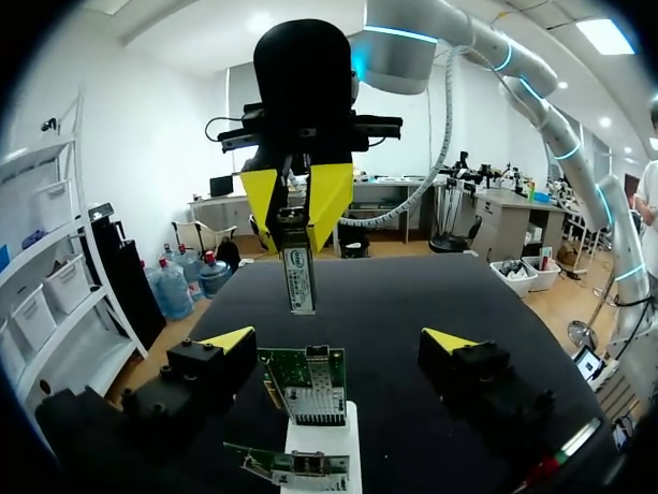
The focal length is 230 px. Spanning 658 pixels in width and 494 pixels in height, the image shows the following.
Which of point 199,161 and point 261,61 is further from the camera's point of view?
point 199,161

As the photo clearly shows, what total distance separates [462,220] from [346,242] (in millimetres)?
1222

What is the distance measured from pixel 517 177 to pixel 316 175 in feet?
10.285

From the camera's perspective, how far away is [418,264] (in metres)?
0.552

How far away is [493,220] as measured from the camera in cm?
150.4

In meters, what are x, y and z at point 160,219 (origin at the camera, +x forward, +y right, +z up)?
(1.826, -1.724, 0.281)

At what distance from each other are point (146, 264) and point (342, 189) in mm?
2277

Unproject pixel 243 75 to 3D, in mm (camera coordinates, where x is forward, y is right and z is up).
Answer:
(2276, -1203, 2347)

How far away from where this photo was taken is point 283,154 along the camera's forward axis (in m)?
0.154

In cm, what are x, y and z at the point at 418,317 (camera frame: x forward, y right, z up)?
(37.2, 16.0, -12.7)

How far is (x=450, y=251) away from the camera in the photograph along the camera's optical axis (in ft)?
4.706

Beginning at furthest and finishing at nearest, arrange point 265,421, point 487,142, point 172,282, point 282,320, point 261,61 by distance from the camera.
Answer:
point 487,142 → point 172,282 → point 282,320 → point 265,421 → point 261,61

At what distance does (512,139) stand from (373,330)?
3509 millimetres

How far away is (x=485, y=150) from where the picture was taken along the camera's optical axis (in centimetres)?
231.7

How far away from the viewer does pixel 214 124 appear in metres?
2.533

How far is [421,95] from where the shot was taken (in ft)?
7.443

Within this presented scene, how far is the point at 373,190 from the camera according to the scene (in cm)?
269.0

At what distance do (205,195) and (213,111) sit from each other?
1.292 meters

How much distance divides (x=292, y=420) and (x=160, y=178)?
2.507m

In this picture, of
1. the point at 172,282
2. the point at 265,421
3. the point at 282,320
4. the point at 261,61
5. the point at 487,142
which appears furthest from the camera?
the point at 487,142

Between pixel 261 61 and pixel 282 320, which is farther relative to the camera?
pixel 282 320

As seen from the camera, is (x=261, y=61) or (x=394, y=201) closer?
(x=261, y=61)

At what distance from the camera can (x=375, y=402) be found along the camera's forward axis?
230 mm
